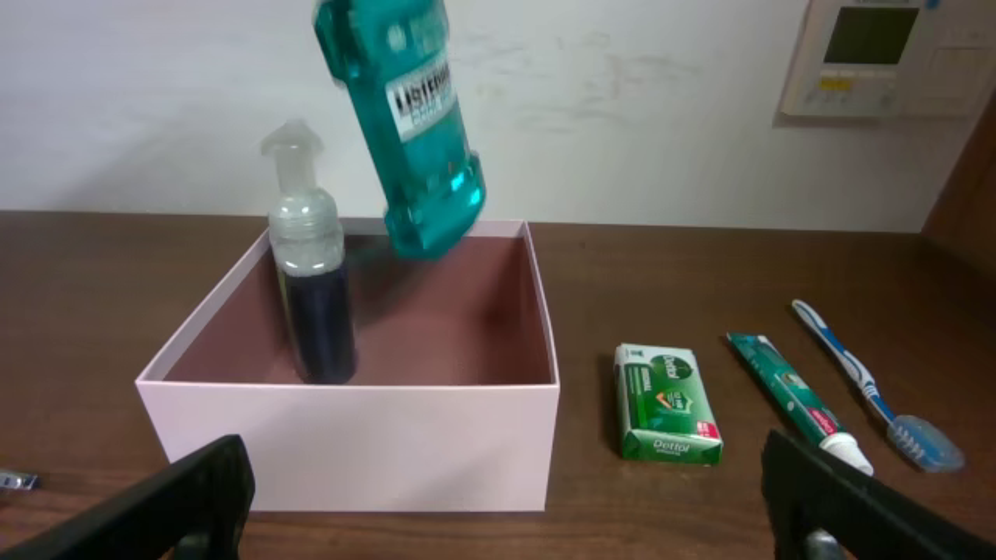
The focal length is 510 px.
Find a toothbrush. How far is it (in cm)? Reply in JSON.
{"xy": [918, 437], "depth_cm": 31.3}
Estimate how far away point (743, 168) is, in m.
0.596
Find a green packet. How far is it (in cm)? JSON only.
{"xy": [665, 414], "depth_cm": 30.7}
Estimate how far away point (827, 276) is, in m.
0.531
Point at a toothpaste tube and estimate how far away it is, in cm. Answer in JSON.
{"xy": [800, 403], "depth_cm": 33.1}
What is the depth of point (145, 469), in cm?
29.5
